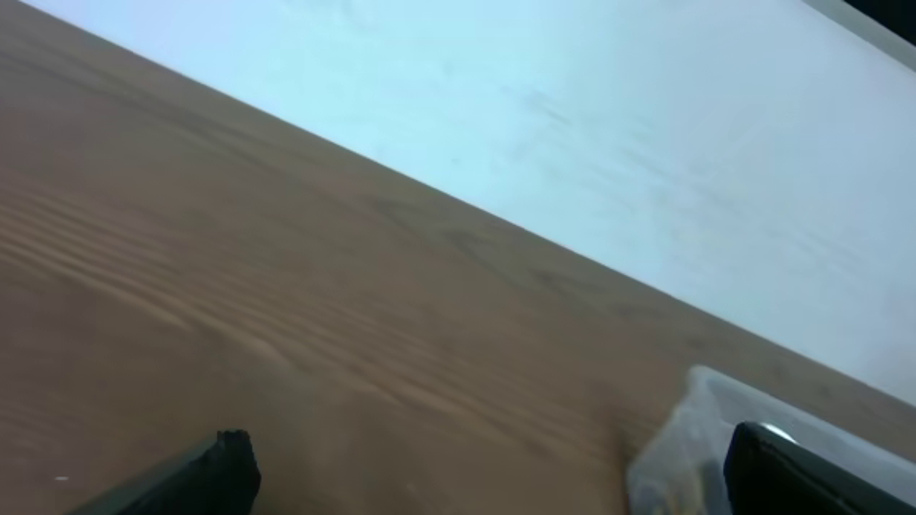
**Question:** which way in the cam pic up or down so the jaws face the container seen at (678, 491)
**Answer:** Camera frame says down.

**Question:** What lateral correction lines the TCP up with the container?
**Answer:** It comes to 11.8 cm right.

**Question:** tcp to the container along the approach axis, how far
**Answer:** 13.6 cm more.

